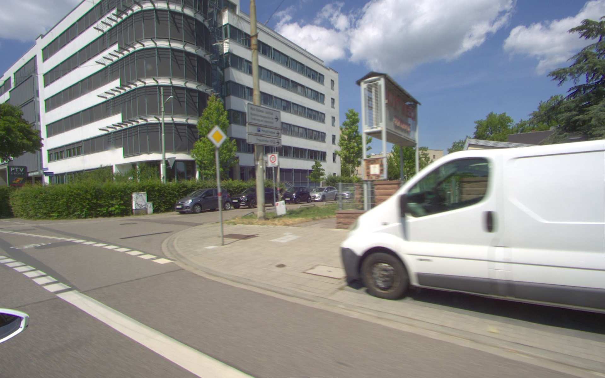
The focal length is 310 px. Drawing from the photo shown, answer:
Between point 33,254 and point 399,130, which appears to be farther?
point 399,130

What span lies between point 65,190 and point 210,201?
26.5 ft

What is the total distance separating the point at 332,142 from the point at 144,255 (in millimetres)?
48755

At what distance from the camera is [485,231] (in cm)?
356

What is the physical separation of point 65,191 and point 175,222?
8.58 meters

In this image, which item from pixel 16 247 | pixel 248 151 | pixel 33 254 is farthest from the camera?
pixel 248 151

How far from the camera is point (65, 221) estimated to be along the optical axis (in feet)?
54.1

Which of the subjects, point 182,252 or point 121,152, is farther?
point 121,152

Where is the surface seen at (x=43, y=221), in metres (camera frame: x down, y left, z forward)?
(1.42, 14.14, 16.82)

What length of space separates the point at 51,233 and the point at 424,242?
13.6 metres

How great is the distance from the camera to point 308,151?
47.8m

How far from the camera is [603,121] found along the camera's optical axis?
39.7 m

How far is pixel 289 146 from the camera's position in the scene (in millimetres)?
43834

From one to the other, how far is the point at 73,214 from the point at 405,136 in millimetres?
18515

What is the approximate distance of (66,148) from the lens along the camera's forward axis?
36.9 metres

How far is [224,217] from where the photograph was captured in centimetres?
1586

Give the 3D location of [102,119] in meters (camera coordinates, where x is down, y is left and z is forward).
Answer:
(-7.28, 20.25, 31.30)

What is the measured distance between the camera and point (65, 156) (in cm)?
3739

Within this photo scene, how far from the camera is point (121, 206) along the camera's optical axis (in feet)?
60.9

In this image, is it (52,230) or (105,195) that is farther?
(105,195)

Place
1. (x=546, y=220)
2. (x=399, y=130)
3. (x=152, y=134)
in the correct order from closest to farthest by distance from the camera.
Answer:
(x=546, y=220)
(x=399, y=130)
(x=152, y=134)

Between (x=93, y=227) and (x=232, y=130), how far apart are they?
23659 millimetres

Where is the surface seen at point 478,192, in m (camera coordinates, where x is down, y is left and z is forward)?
(-0.03, -2.03, 3.58)
